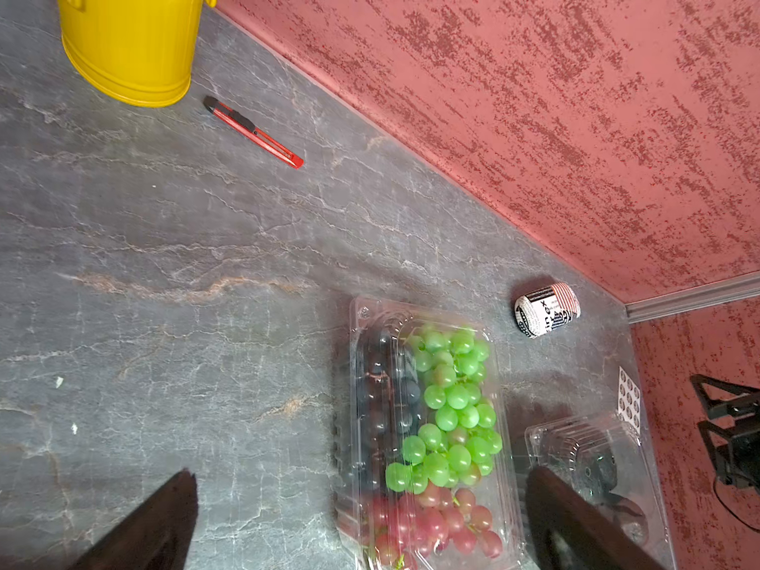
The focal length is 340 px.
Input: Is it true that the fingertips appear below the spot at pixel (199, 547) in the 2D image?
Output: no
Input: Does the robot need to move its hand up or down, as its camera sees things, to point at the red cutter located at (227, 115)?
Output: up
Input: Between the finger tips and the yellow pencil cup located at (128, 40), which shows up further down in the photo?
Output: the finger tips
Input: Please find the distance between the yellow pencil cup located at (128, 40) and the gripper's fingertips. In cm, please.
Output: 30.8 cm
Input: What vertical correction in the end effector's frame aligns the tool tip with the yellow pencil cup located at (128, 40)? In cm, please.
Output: 13.2 cm up
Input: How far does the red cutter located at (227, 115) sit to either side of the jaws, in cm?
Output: 12.9 cm left
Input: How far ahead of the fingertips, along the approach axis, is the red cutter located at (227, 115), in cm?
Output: 29.9 cm
